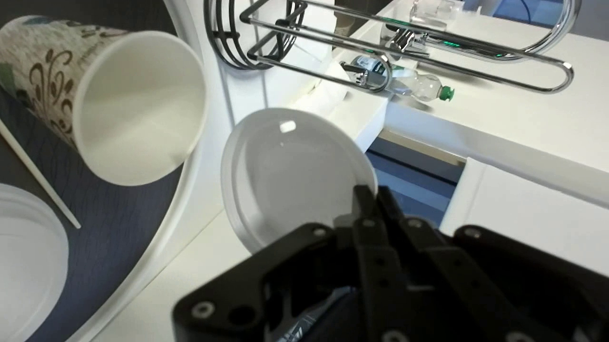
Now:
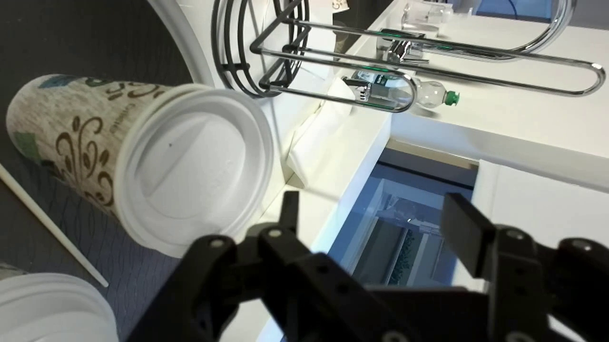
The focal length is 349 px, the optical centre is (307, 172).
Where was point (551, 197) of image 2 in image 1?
[532, 200]
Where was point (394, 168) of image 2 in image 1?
[387, 160]
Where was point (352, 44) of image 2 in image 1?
[356, 30]
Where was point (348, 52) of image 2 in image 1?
[350, 37]
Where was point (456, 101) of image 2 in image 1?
[450, 97]
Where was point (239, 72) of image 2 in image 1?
[228, 40]
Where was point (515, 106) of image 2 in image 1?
[510, 108]
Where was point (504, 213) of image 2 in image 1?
[482, 212]
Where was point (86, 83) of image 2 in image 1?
[67, 24]
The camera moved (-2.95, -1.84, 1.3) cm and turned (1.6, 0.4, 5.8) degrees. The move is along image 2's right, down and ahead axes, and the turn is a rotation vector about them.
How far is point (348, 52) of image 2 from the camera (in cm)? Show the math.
Same point in image 1: (350, 37)
Lens distortion: small
Corrected for the turn = (350, 37) rotated by (-1.6, -0.4, -5.8) degrees = (334, 45)
Disparity in x = 334 - 348 = -14 px
Pixels from centre = 334 - 307 = 27 px
Depth = (focal length * move right - pixels from centre * move ahead) / disparity = (349 * (-2.95) - 27 * 1.3) / (-14) = (-1029.55 - 35.1) / (-14) = -1064.65 / (-14) = 76.0 cm
